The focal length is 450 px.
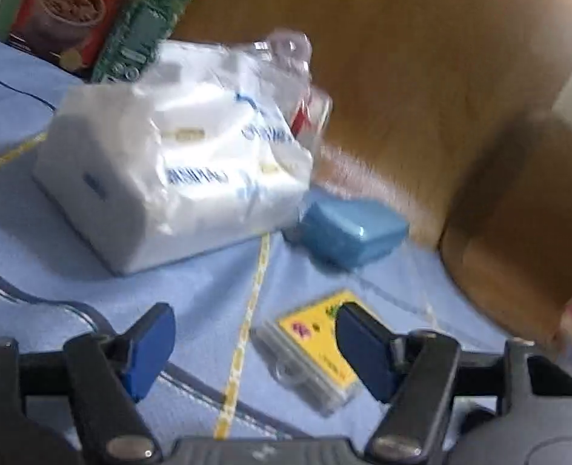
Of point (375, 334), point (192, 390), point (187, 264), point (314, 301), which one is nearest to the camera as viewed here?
point (375, 334)

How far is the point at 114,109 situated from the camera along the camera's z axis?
0.18 metres

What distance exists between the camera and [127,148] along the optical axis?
175mm

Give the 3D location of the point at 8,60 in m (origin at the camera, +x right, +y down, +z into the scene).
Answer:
(-0.223, -0.136, 0.291)

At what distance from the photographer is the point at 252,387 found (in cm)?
18.0

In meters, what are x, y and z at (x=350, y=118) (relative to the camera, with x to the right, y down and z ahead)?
(0.077, -0.133, 0.513)

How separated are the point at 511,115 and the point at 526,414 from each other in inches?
21.44

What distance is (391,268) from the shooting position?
392mm

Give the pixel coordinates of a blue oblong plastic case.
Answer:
[352,231]

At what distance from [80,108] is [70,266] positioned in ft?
0.23

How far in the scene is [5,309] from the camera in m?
0.13

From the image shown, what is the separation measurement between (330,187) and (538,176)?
0.28m

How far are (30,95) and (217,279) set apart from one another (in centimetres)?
19.0

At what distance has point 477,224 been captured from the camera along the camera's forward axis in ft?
1.79

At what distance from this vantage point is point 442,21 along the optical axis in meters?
0.46

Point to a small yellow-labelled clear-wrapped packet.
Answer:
[307,349]

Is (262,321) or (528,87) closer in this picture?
(262,321)

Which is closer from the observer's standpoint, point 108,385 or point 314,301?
point 108,385

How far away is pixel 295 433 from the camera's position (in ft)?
0.56

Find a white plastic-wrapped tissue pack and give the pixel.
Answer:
[174, 167]
